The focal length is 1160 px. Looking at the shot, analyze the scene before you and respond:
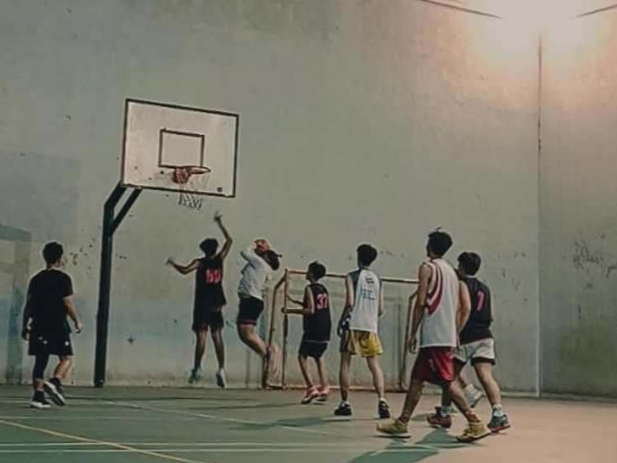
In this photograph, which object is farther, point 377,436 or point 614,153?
point 614,153

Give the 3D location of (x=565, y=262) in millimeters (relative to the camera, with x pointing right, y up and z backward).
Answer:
(5030, -603, -22857)

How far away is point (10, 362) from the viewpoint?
1754 centimetres

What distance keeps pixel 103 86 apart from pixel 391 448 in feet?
35.1

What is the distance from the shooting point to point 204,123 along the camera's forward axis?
18879mm

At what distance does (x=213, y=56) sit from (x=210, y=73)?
1.04 feet

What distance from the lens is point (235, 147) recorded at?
1913cm

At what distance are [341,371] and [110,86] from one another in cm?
775

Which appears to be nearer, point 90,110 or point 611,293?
point 90,110

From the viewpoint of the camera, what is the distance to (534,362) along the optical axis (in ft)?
76.0

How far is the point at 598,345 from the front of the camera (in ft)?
72.9

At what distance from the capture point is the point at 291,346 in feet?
66.6

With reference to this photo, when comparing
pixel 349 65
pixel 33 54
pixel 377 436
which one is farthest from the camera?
pixel 349 65

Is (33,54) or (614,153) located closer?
(33,54)

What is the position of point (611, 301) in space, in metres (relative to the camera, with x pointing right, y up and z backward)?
(5.69, -1.31, -21.99)

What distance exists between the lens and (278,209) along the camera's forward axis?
66.1 feet

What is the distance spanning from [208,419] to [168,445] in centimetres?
324

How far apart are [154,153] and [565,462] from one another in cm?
1075

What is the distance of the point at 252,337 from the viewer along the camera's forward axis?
1775 centimetres

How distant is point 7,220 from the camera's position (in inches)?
694

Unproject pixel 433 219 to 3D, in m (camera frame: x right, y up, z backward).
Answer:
(2.36, 0.23, -21.94)

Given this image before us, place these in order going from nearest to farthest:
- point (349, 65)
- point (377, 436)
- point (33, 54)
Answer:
1. point (377, 436)
2. point (33, 54)
3. point (349, 65)

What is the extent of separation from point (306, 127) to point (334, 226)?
184 centimetres
